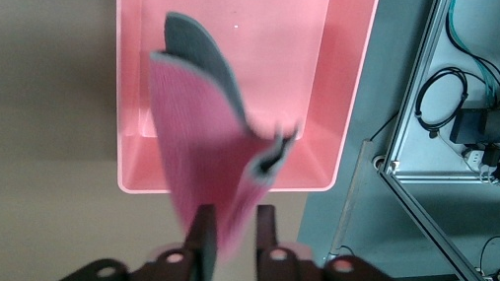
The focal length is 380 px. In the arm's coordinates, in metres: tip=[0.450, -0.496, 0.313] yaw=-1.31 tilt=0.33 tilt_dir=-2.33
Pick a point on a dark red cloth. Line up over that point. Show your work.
Dark red cloth: at (207, 142)
Spot straight below the gripper: (222, 142)
Error right in the image ~ -0.009 m
Error up in the image ~ -0.001 m
Image right, in the arm's axes = (cos(yaw), sin(yaw)) = (cos(-1.31), sin(-1.31)) = (0.258, -0.966)
Image up, in the arm's axes = (-sin(yaw), cos(yaw)) = (0.966, 0.258)
Move = error right * image right + error up * image up = -0.009 * (0.258, -0.966) + (-0.001) * (0.966, 0.258) = (-0.003, 0.008) m
Target = tip + move = (0.450, -0.496) + (-0.003, 0.008) = (0.447, -0.488) m
Length of the move = sqrt((-0.003)**2 + 0.008**2) = 0.009 m
Lined up to begin with (within 0.02 m)? 0.009 < 0.02, so yes
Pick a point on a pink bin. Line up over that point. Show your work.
Pink bin: at (359, 25)
Spot straight below the gripper: (222, 142)
Error right in the image ~ 0.159 m
Error up in the image ~ 0.023 m
Image right, in the arm's axes = (cos(yaw), sin(yaw)) = (cos(-1.31), sin(-1.31)) = (0.258, -0.966)
Image up, in the arm's axes = (-sin(yaw), cos(yaw)) = (0.966, 0.258)
Move = error right * image right + error up * image up = 0.159 * (0.258, -0.966) + 0.023 * (0.966, 0.258) = (0.063, -0.148) m
Target = tip + move = (0.450, -0.496) + (0.063, -0.148) = (0.513, -0.644) m
Length of the move = sqrt(0.063**2 + (-0.148)**2) = 0.161 m
Lined up to begin with (within 0.02 m)? 0.161 >= 0.02, so no
